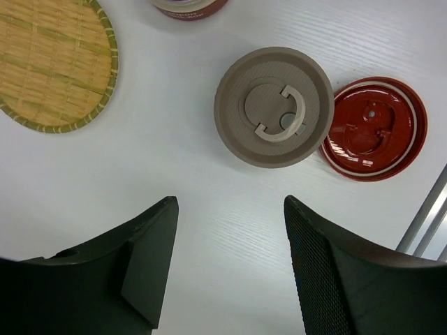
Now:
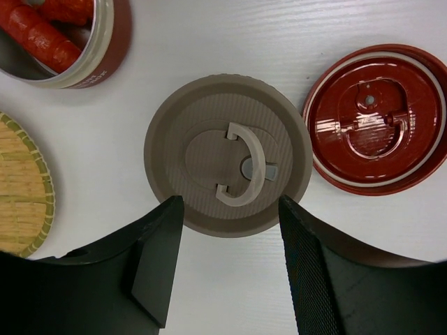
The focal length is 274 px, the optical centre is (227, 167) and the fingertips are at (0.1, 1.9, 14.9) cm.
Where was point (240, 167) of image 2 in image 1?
[280, 118]
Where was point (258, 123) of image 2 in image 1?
[304, 93]
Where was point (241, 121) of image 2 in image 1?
[294, 87]
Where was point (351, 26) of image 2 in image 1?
[379, 60]
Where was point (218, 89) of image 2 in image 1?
[289, 60]
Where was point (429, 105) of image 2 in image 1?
[406, 132]
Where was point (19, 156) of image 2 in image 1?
[96, 49]
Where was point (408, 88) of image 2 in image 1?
[397, 116]
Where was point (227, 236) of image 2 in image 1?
[251, 163]
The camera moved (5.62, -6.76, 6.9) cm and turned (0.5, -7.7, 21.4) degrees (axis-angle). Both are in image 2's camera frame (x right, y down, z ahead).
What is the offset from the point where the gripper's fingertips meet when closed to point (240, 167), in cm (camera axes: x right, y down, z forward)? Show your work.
Match in image 1: (280, 118)
Lens distortion: small
With the camera's turn undone = (280, 118) rotated by (-0.5, 7.7, -21.4) degrees = (296, 96)
Shift in y = 96 − 167 = -71 px
Pixels from centre = 96 − 167 = -71 px
Depth = (focal length × move down − pixels from centre × move ahead) ÷ shift = (274 × (-6.76) − (-71) × 6.9) ÷ (-71) = (-1852.24 − (-489.9)) ÷ (-71) = -1362.34 ÷ (-71) = 19.2 cm
Right of the camera = (x − centre x) × depth ÷ focal length = (240 − 227) × 19.2 ÷ 274 = 0.9 cm
Down from the camera = (y − centre y) × depth ÷ focal length = (167 − 167) × 19.2 ÷ 274 = 0.0 cm
From the fingertips = (right, down, depth) − fingertips = (0.9, 0.0, 19.2) − (0.1, 1.9, 14.9) = (0.8, -1.9, 4.3) cm
Would closing now pinch that exact spot? no
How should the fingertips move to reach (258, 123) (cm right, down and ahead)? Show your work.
Match in image 1: (304, 93)
Lens distortion: small
With the camera's turn undone = (304, 93) rotated by (-0.5, 7.7, -21.4) degrees = (310, 62)
Shift in y = 62 − 123 = -61 px
Pixels from centre = 62 − 167 = -105 px
Depth = (focal length × move down − pixels from centre × move ahead) ÷ shift = (274 × (-6.76) − (-105) × 6.9) ÷ (-61) = (-1852.24 − (-724.5)) ÷ (-61) = -1127.74 ÷ (-61) = 18.5 cm
Right of the camera = (x − centre x) × depth ÷ focal length = (258 − 227) × 18.5 ÷ 274 = 2.1 cm
Down from the camera = (y − centre y) × depth ÷ focal length = (123 − 167) × 18.5 ÷ 274 = -3.0 cm
From the fingertips = (right, down, depth) − fingertips = (2.1, -3.0, 18.5) − (0.1, 1.9, 14.9) = (2.0, -4.9, 3.6) cm
Would closing now pinch that exact spot? no
